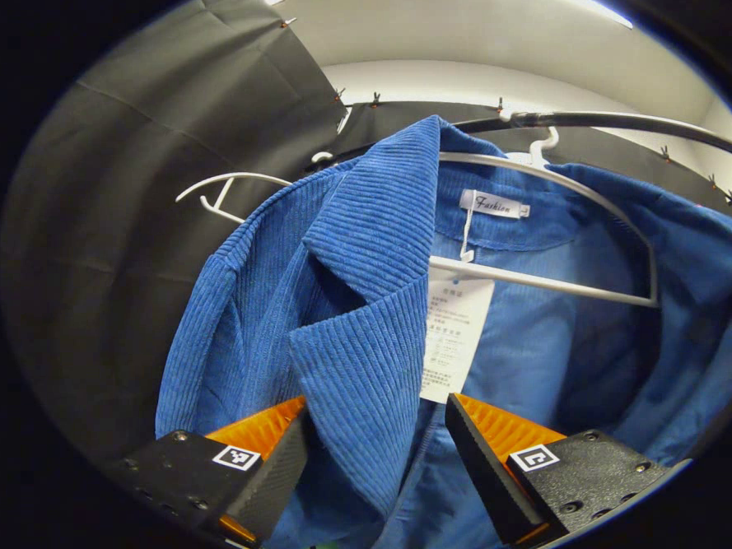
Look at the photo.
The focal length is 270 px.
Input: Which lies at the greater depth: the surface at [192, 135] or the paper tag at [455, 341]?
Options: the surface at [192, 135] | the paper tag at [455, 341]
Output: the surface at [192, 135]
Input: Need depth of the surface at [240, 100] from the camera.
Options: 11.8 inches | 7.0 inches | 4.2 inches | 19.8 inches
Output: 19.8 inches
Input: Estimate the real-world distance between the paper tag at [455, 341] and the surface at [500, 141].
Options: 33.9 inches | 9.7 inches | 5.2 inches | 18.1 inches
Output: 33.9 inches
